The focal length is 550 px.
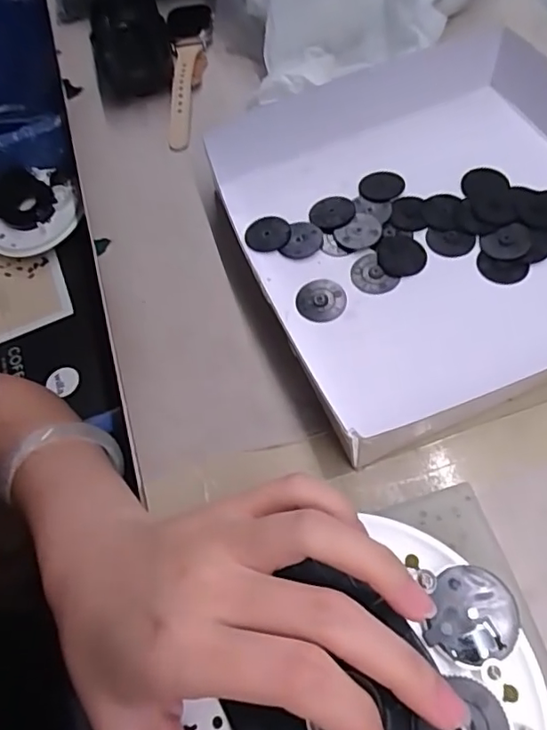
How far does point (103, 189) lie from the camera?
0.37 m

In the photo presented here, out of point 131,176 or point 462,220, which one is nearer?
point 462,220

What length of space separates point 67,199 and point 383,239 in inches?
19.00

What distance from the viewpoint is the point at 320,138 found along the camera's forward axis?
1.171 feet

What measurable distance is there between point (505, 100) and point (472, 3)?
88 millimetres

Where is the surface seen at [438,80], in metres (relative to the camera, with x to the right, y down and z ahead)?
(0.109, -0.187, 0.353)

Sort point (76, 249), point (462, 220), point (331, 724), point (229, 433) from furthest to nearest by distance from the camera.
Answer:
point (76, 249), point (462, 220), point (229, 433), point (331, 724)

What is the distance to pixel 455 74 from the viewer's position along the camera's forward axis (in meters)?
0.35

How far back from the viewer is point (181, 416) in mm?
288

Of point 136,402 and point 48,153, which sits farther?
point 48,153

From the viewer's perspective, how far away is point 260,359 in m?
0.29

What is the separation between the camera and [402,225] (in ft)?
1.04

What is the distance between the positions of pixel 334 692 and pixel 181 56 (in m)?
0.43

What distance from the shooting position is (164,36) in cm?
41.1

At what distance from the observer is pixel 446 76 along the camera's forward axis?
0.35 metres

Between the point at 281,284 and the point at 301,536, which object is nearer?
the point at 301,536

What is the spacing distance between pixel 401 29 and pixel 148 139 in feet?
0.60

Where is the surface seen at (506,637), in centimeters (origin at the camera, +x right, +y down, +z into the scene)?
(7.6, 8.9, 18.3)

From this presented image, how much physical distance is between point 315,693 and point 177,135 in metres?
0.34

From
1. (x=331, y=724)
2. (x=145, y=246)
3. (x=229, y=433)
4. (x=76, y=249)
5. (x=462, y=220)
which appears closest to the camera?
(x=331, y=724)

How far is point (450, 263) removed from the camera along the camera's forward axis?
301mm

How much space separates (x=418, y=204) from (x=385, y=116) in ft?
0.26

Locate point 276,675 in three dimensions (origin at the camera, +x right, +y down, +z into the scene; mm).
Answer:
(1, 78, 143)
